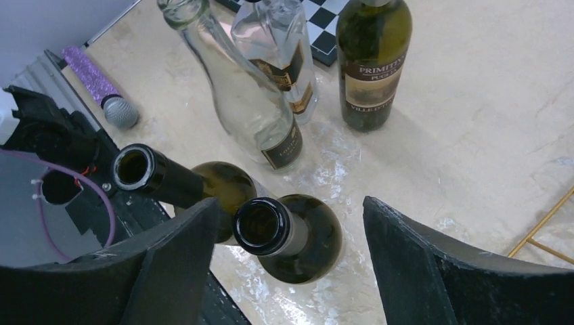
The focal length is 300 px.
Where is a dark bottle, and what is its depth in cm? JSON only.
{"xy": [285, 227], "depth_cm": 13.9}
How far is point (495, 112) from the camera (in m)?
0.42
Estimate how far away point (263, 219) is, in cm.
14.4
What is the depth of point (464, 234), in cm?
38.4
